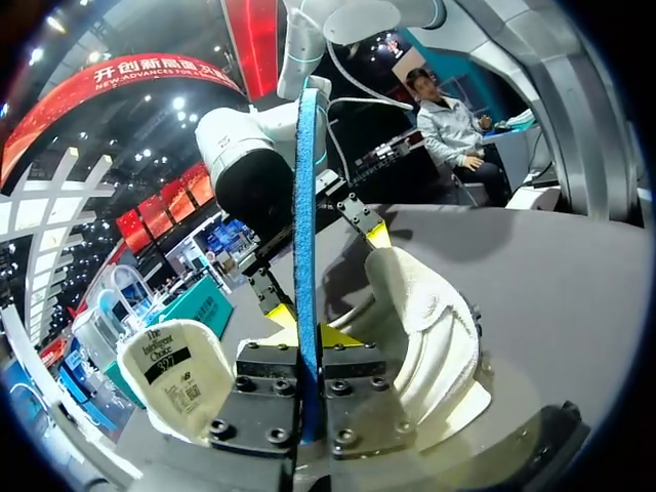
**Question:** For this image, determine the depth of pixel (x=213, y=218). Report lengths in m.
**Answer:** 5.01 m

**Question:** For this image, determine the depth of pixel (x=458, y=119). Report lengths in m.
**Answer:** 0.98 m

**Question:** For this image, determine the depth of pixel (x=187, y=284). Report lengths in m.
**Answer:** 4.78 m

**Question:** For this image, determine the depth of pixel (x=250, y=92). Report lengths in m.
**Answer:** 3.89 m

